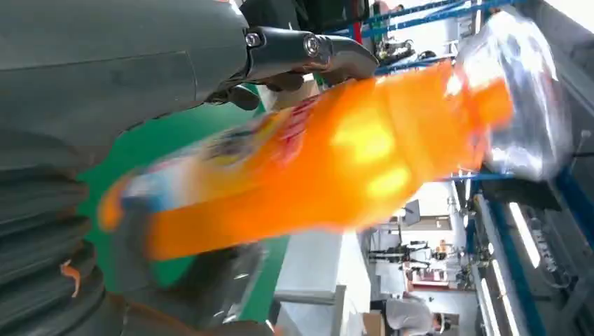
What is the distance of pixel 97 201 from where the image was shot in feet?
1.24

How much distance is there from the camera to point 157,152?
47.8cm
